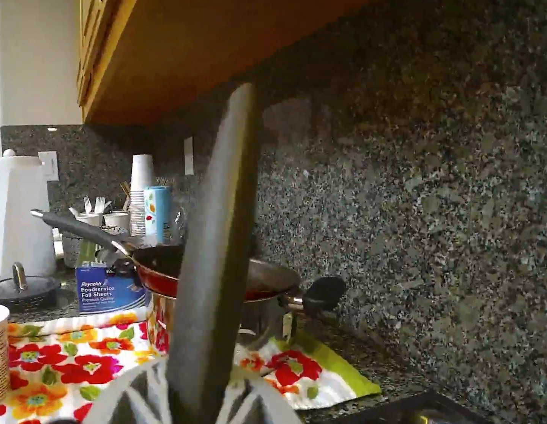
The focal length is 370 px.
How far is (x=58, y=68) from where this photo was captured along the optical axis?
1.339m

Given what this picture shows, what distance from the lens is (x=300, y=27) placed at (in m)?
0.591

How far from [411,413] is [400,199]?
24.7 centimetres

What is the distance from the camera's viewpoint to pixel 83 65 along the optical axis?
99.1cm

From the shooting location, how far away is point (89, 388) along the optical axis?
13.88 inches

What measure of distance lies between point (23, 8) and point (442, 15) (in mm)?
1536

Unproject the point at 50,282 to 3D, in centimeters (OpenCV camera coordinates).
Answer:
(-43.7, 13.3, 64.8)

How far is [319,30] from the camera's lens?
59.6 centimetres

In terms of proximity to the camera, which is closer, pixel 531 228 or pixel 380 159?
pixel 531 228

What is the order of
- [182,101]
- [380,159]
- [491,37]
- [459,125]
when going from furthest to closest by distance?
[182,101], [380,159], [459,125], [491,37]

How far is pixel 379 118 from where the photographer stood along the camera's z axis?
1.642 feet

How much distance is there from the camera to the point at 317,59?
60.4cm

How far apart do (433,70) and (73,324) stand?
22.91 inches

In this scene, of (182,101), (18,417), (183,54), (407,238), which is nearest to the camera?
(18,417)

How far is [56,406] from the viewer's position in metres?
0.313

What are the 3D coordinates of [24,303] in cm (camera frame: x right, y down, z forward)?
(-43.6, 15.6, 55.9)

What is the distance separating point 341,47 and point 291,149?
0.185 meters

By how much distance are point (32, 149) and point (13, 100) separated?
0.671ft

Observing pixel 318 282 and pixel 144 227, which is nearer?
pixel 318 282

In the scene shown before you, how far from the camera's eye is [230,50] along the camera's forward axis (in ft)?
2.238

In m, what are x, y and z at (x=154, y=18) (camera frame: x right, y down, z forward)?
(-0.161, -0.280, 0.511)

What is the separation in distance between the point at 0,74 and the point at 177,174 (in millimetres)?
815

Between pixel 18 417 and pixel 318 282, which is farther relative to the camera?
pixel 318 282
